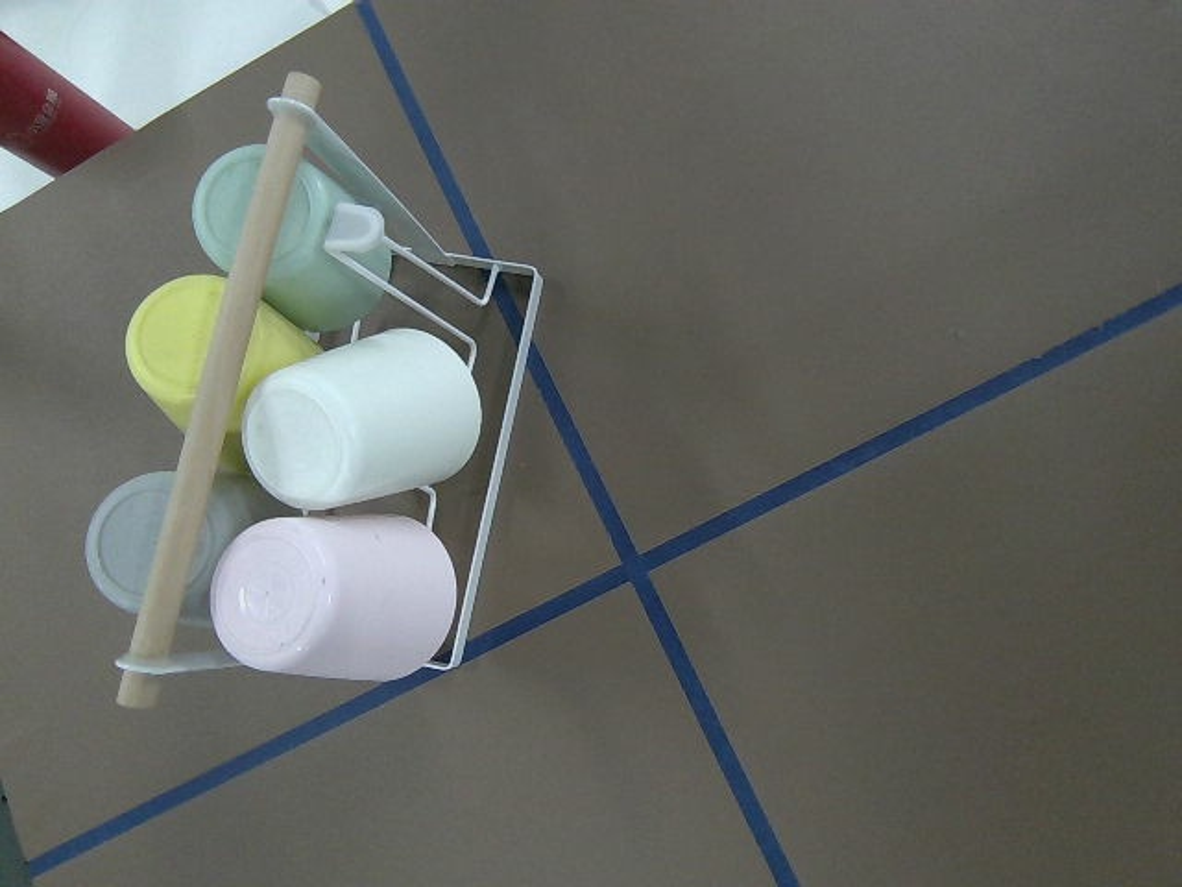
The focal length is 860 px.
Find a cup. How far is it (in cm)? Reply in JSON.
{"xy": [372, 420], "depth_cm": 33.7}
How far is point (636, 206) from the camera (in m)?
0.492
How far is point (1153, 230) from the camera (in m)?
0.438
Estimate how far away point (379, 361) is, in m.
0.358
